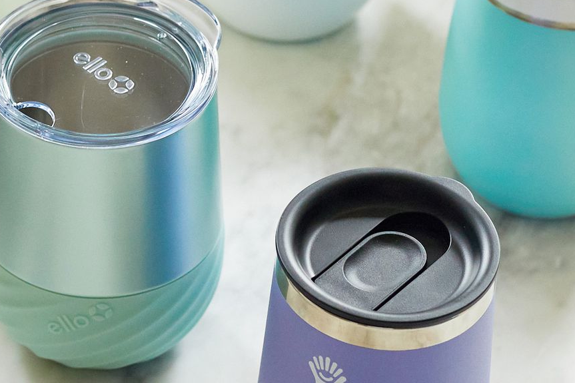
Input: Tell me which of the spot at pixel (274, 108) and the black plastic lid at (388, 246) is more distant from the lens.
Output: the spot at pixel (274, 108)
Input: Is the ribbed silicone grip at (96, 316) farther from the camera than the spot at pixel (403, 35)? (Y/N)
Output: N
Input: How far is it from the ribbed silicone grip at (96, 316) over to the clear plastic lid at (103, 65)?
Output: approximately 3.6 inches
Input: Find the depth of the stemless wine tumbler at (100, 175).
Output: approximately 25.6 inches
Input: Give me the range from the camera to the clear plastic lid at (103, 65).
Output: approximately 27.3 inches
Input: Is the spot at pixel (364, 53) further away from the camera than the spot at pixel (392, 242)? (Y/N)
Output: Y
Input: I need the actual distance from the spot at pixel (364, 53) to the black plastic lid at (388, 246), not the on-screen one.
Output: approximately 9.6 inches
